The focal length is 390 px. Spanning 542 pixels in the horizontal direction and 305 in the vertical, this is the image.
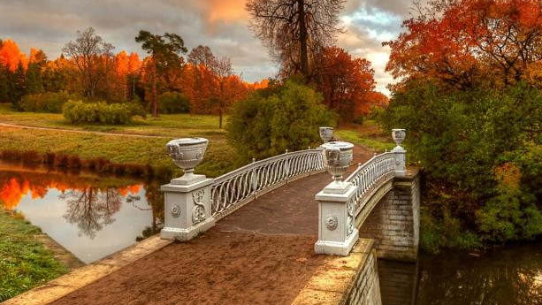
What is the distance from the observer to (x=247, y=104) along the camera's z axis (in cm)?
1795

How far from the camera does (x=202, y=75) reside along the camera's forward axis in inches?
1866

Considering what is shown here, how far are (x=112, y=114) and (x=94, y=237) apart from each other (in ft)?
89.9

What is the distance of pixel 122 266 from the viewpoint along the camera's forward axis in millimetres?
5765

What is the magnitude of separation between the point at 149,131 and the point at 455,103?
27.2m

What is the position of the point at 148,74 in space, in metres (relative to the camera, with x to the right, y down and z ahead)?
(-14.31, -9.33, 48.45)

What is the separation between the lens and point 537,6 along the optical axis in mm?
13922

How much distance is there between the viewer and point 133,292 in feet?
16.1

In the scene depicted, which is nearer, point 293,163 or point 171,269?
point 171,269

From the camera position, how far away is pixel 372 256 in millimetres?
6361

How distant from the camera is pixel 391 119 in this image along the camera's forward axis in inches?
627

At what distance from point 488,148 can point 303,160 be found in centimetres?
656

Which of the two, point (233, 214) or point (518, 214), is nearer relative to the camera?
point (233, 214)

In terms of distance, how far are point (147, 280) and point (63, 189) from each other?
60.3 feet

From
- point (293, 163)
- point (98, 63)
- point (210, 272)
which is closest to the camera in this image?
point (210, 272)

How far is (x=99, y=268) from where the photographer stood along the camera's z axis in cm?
572

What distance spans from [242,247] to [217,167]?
16.6 metres

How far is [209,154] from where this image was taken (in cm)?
2514

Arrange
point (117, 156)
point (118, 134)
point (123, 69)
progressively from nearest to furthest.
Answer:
point (117, 156), point (118, 134), point (123, 69)

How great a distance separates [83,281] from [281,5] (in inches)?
656

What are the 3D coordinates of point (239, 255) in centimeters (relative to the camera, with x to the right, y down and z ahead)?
(-45, 155, 603)

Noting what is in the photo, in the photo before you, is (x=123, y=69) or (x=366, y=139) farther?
(x=123, y=69)

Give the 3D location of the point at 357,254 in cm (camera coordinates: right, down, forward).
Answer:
(136, 157, 595)
